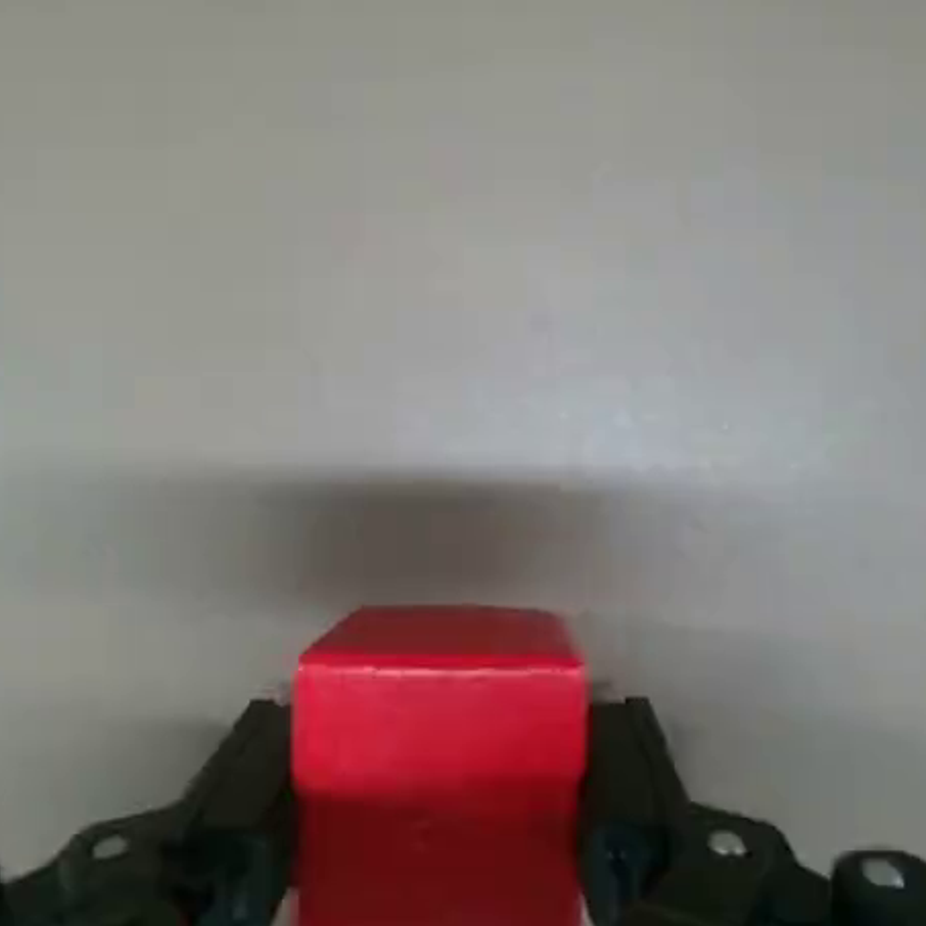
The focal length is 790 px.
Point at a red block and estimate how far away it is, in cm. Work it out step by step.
Position in the image: (438, 749)
Opposite edges: (293, 768), (579, 779)
Span in the image = sqrt((579 - 293)^2 + (779 - 768)^2) = 286 px
True span: about 4.3 cm
Depth = focal length * true span / span in the image = 790 * 4.3 / 286 = 11.9 cm
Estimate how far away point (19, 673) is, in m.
0.18
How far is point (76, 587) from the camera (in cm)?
18.4
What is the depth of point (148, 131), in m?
0.18
